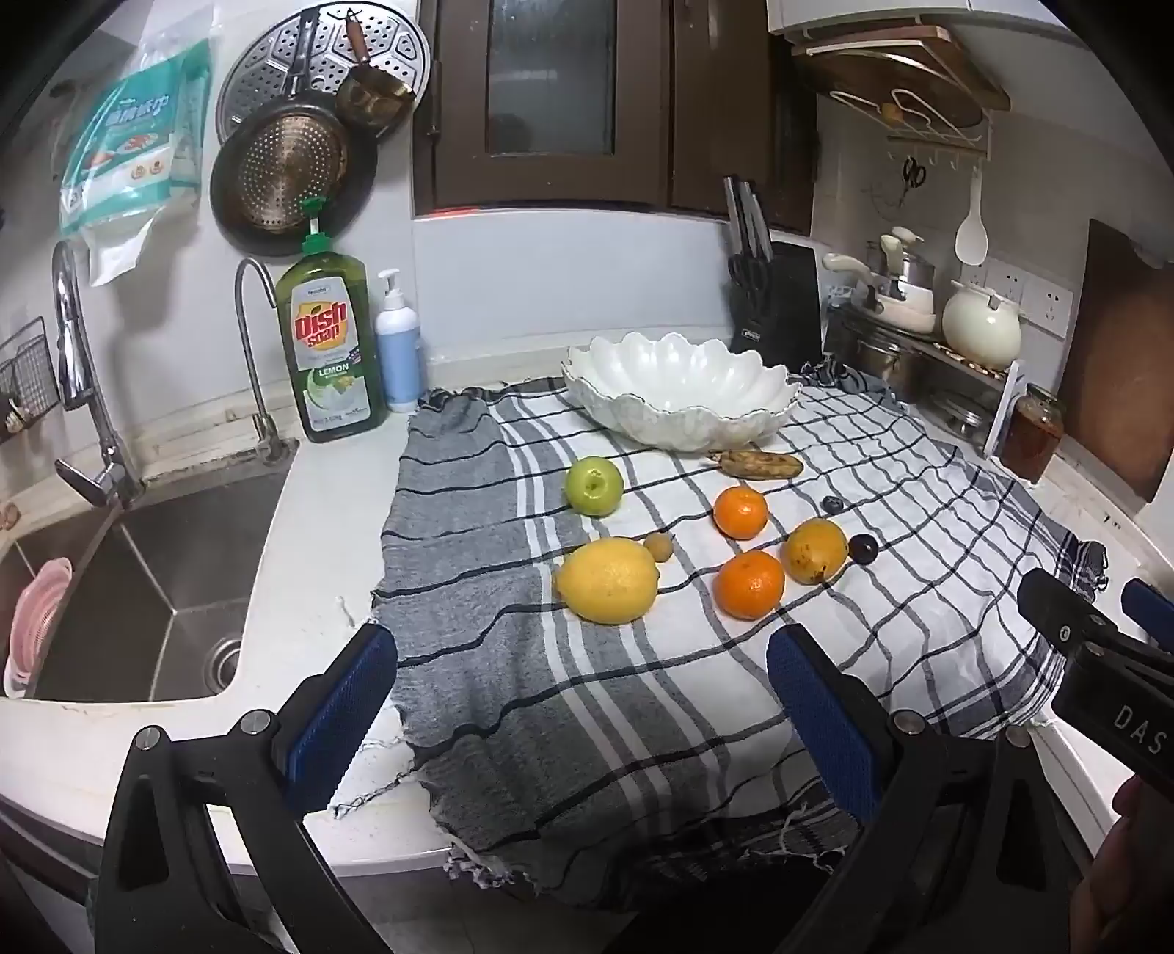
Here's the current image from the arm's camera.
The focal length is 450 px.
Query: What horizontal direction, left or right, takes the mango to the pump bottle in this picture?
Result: Left
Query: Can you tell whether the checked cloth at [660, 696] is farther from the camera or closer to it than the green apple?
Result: Closer
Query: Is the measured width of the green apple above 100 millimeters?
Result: No
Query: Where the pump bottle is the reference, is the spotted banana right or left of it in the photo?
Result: Right
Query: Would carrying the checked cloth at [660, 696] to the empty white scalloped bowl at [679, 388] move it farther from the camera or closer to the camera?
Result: Farther
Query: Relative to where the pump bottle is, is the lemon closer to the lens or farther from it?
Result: Closer
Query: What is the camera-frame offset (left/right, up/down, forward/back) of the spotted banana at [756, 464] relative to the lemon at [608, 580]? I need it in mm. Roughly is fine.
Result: Right 156 millimeters, then up 82 millimeters, then forward 155 millimeters
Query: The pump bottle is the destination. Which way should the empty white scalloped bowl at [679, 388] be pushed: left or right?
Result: Left
